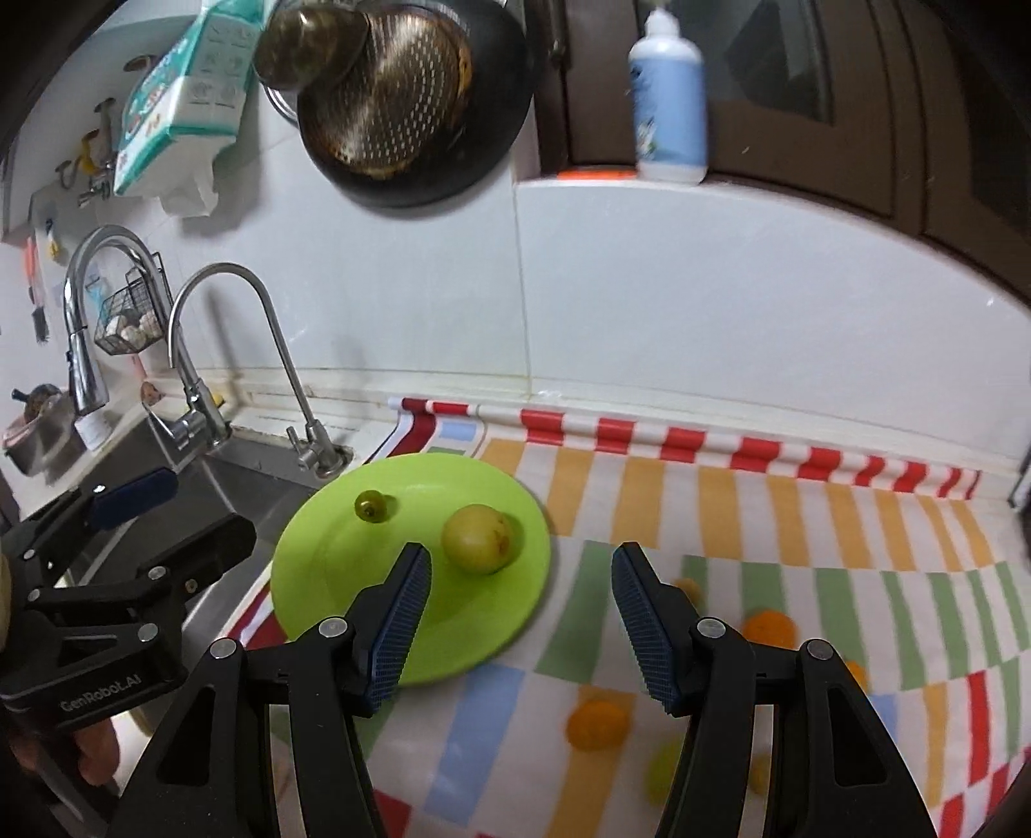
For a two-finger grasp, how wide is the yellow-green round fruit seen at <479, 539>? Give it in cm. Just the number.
4.8
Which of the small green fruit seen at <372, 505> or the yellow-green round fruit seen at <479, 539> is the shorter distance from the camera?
yellow-green round fruit
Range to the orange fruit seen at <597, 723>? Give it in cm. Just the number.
16.8
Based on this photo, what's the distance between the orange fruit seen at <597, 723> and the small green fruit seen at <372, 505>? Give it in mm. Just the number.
234
